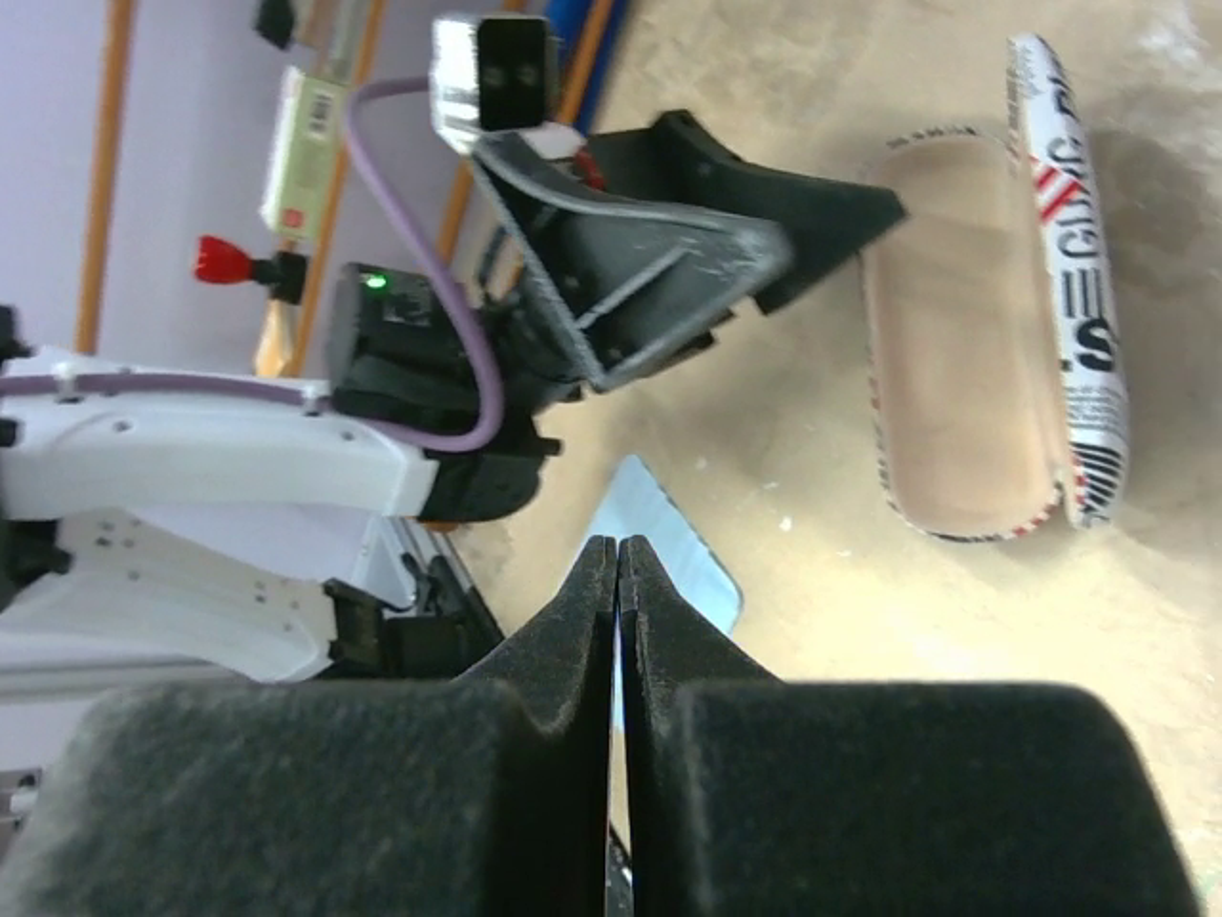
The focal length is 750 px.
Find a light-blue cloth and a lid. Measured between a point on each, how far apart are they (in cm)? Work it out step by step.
Light-blue cloth: pixel (634, 507), depth ≈ 47.2 cm
Lid: pixel (1045, 128), depth ≈ 21.9 cm
Difference across the image ≈ 17.1 cm
Depth difference = 47.2 - 21.9 = 25.3 cm
Straight-line distance = √(difference across the image² + depth difference²) = √(17.1² + 25.3²) = 30.5 cm
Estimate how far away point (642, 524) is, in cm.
46.2
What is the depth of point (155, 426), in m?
0.321
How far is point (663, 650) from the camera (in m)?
0.087
